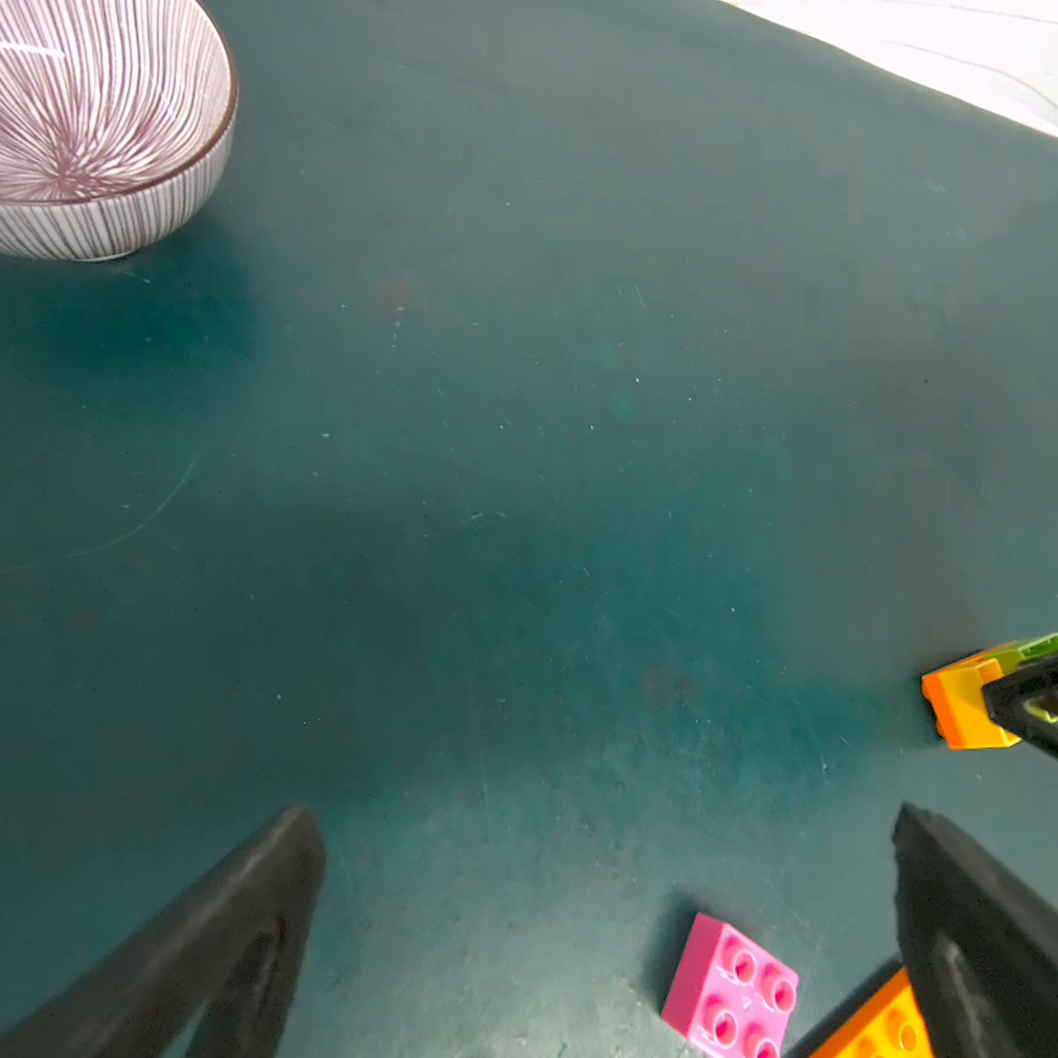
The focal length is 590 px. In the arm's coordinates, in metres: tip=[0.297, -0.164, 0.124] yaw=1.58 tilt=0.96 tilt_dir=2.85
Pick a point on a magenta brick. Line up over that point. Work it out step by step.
Magenta brick: pixel (730, 1004)
Where the gripper would land: (480, 827)
Gap right in the picture ≈ 0.078 m
Gap up in the picture ≈ -0.048 m
Picture right, in the arm's axes = (cos(yaw), sin(yaw)) = (cos(1.58), sin(1.58)) = (-0.009, 1.000)
Picture up, in the arm's axes = (-sin(yaw), cos(yaw)) = (-1.000, -0.009)
Move = gap right * picture right + gap up * picture up = 0.078 * (-0.009, 1.000) + (-0.048) * (-1.000, -0.009) = (0.047, 0.078) m
New position = tip + move = (0.297, -0.164) + (0.047, 0.078) = (0.344, -0.086) m
Distance to move = sqrt(0.047^2 + 0.078^2) = 0.091 m
Lined up to begin with (within 0.02 m)? 0.091 >= 0.02, so no
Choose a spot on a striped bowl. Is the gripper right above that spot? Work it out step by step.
Striped bowl: pixel (31, 126)
Where the gripper would land: (480, 827)
Gap right in the picture ≈ -0.176 m
Gap up in the picture ≈ 0.208 m
Picture right, in the arm's axes = (cos(yaw), sin(yaw)) = (cos(1.58), sin(1.58)) = (-0.009, 1.000)
Picture up, in the arm's axes = (-sin(yaw), cos(yaw)) = (-1.000, -0.009)
Move = gap right * picture right + gap up * picture up = -0.176 * (-0.009, 1.000) + 0.208 * (-1.000, -0.009) = (-0.206, -0.178) m
New position = tip + move = (0.297, -0.164) + (-0.206, -0.178) = (0.091, -0.342) m
Distance to move = sqrt((-0.206)^2 + (-0.178)^2) = 0.272 m
Lined up (within 0.02 m)? 0.272 >= 0.02, so no
